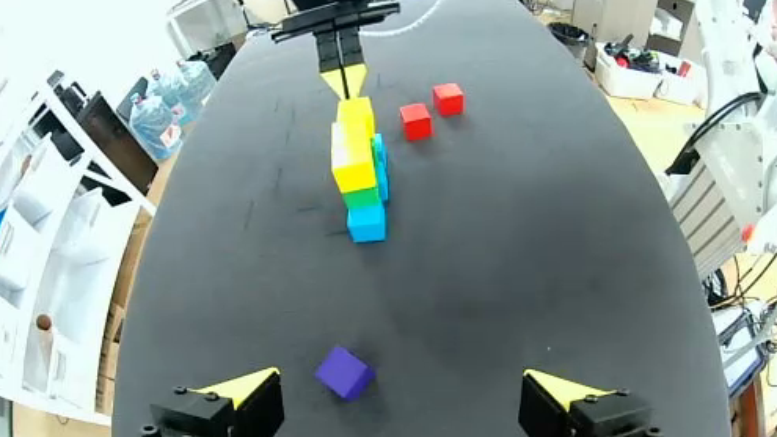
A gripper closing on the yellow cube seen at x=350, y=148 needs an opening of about 3 centimeters.
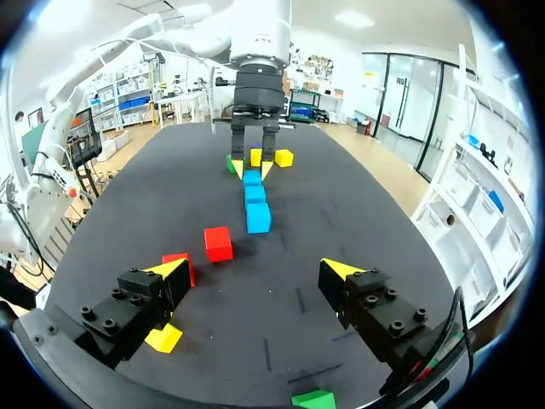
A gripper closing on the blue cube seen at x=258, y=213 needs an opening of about 3 centimeters.
